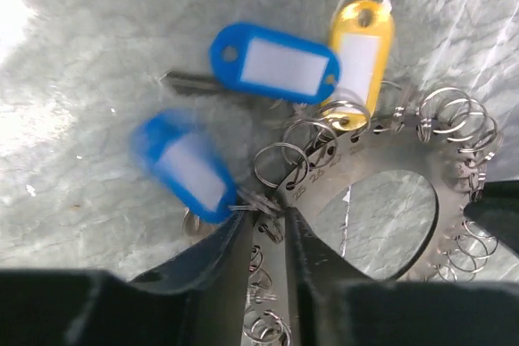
Does nudging the yellow-tagged key located at x=364, y=27 on its left side, as the camera sees it, move it closer or farther, relative to the blue-tagged key located at x=256, y=60? farther
Which side of the yellow-tagged key located at x=364, y=27, left or right as the camera sees it, would you poke so that it slides farther from the blue-tagged key located at x=256, y=60? left
